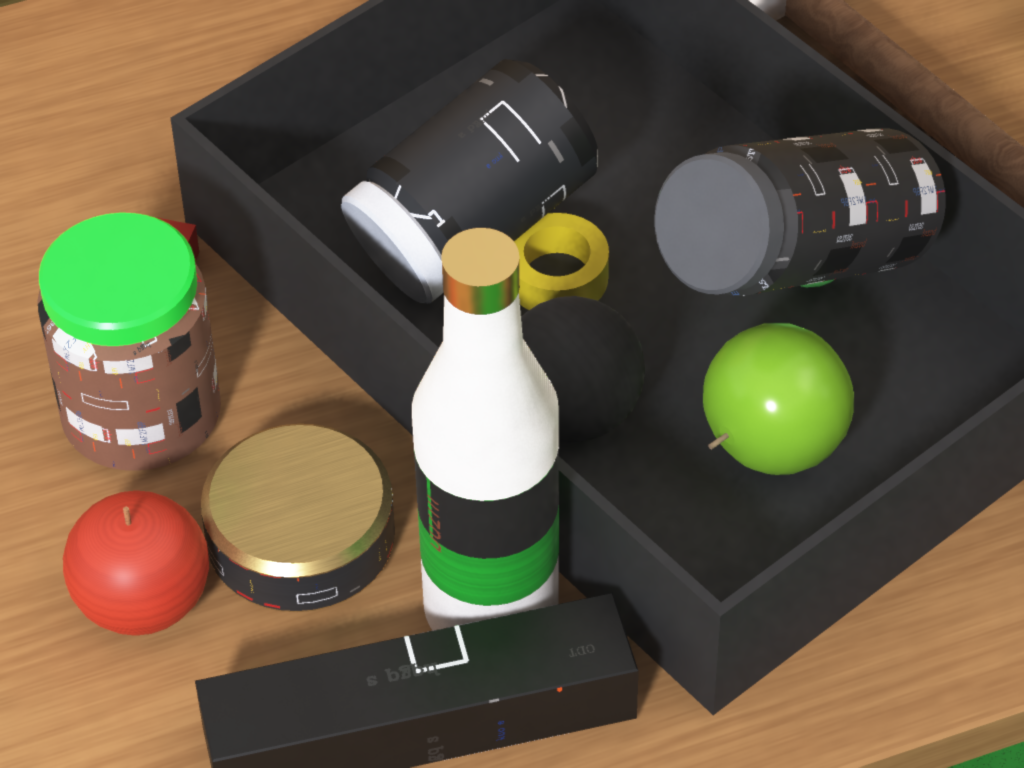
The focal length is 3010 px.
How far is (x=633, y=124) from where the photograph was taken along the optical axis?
1518 millimetres

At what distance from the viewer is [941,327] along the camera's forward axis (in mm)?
1431

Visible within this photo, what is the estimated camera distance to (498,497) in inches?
48.40

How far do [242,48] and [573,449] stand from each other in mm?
315

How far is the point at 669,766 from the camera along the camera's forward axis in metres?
1.283

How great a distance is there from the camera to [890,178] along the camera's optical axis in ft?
4.415

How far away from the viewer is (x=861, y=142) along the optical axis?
135.3cm

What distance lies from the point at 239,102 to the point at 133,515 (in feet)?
0.801

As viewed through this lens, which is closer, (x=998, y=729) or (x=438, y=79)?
(x=998, y=729)

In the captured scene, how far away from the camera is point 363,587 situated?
1337 millimetres

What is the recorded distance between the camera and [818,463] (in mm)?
1356

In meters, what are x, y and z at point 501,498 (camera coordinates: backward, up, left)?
(-1.230, -0.047, 0.004)

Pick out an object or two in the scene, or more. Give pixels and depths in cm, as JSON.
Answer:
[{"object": "jar", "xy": [128, 341], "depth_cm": 131.4}]

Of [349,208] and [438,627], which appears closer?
[438,627]

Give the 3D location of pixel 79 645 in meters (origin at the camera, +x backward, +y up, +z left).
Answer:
(-1.326, -0.115, 0.190)

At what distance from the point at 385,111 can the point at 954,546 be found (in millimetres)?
379

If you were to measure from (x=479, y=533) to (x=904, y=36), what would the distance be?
0.450 metres

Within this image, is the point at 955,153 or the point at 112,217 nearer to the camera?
the point at 112,217
